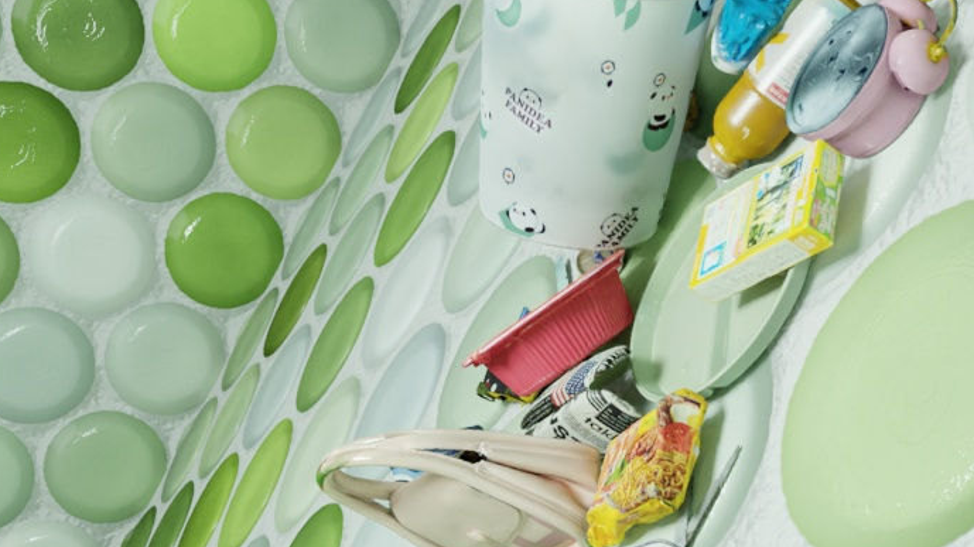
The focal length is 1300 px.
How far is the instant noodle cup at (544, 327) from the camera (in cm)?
123.5
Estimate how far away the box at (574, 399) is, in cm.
116.8
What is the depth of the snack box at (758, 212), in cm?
102.9
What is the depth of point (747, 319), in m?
1.093
